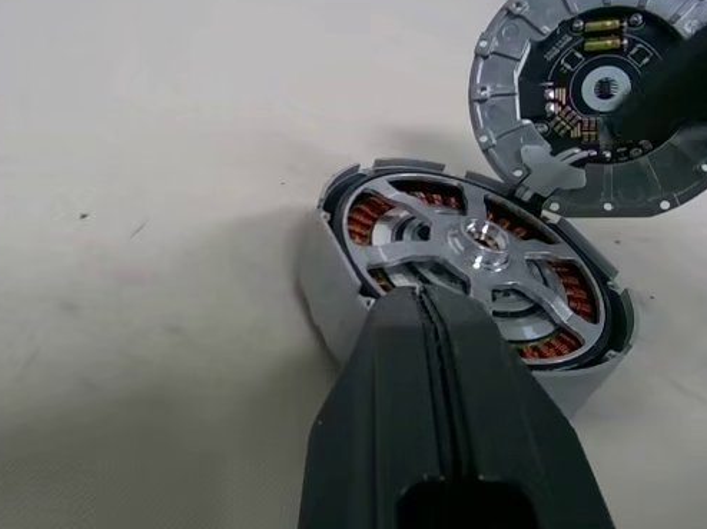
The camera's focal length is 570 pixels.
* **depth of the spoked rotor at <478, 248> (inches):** 6.2
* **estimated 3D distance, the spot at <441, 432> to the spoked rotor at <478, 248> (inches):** 4.0
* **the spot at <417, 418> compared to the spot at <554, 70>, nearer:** spot at <417, 418>
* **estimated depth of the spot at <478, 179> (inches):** 7.4
